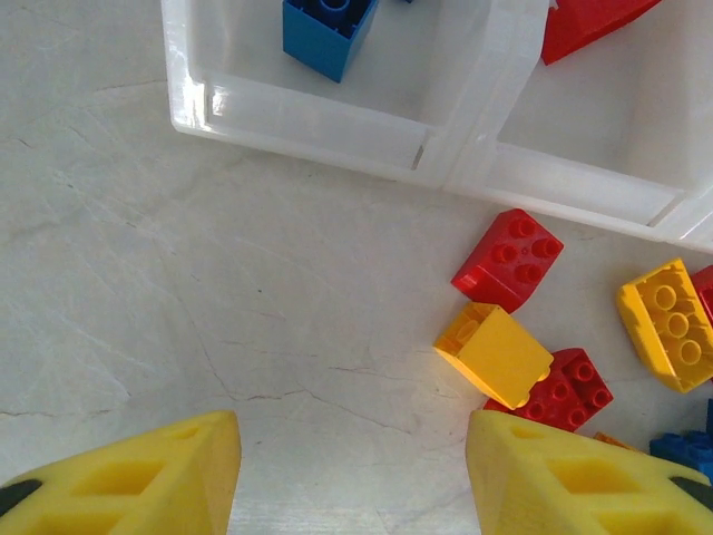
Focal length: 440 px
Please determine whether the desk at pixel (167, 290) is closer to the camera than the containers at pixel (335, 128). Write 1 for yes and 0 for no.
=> 0
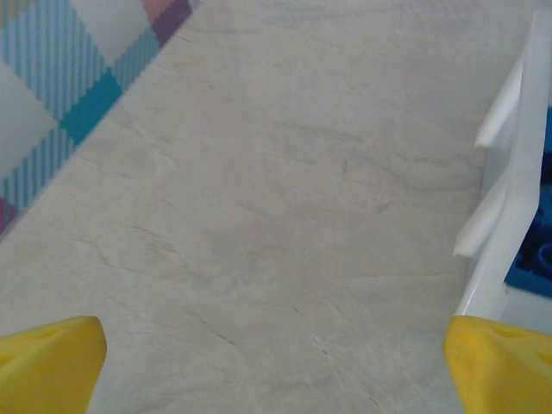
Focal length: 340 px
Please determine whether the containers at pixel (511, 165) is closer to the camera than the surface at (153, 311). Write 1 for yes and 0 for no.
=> 1
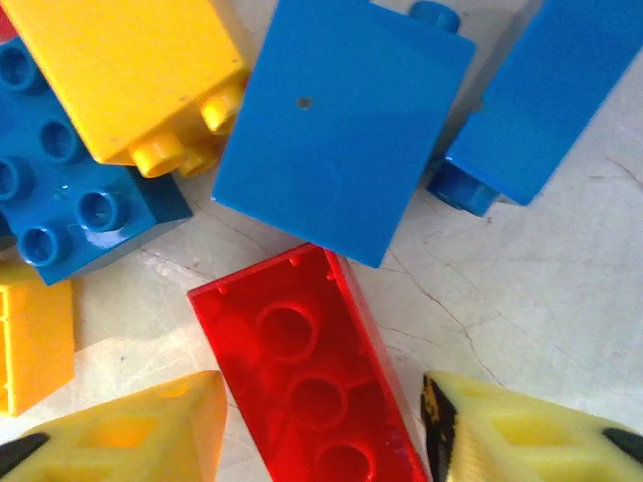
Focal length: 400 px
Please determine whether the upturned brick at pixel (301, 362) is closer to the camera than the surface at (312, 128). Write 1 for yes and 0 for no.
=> 0
